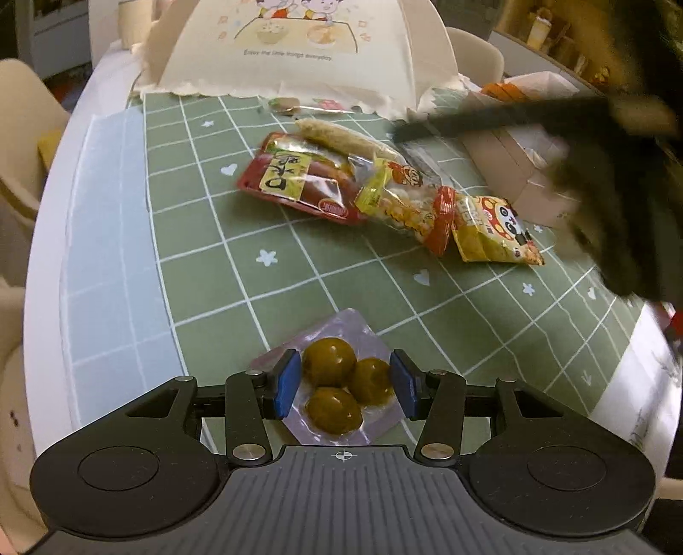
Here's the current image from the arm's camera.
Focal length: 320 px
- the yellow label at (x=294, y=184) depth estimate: 8.9 inches
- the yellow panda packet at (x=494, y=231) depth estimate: 9.7 inches
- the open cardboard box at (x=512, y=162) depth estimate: 11.5 inches
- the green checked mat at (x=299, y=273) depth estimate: 8.1 inches
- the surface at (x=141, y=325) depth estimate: 6.4 inches
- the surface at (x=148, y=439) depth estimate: 2.2 inches
